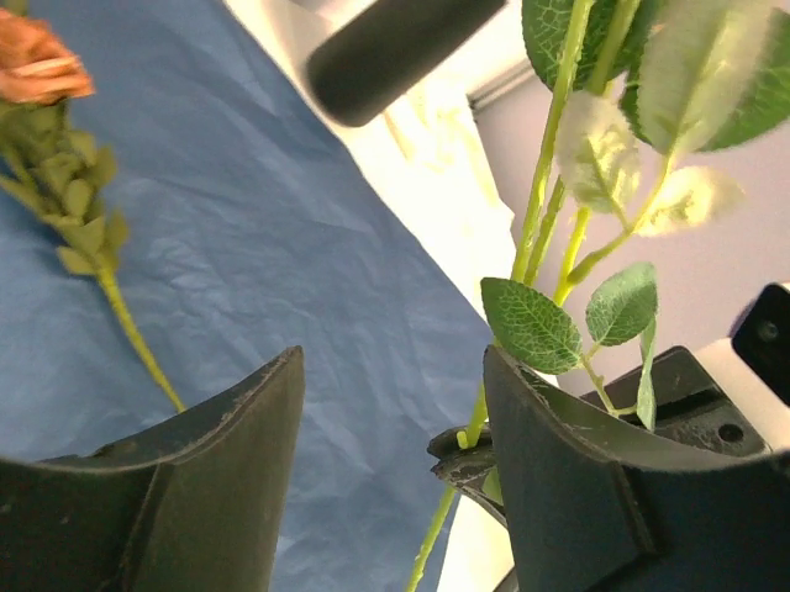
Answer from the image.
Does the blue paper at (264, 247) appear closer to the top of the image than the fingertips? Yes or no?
Yes
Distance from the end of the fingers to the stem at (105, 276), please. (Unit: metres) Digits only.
0.24
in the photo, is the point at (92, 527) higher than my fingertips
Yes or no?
No
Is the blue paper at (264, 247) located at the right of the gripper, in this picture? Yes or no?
No
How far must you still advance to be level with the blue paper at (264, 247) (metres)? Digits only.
0.22
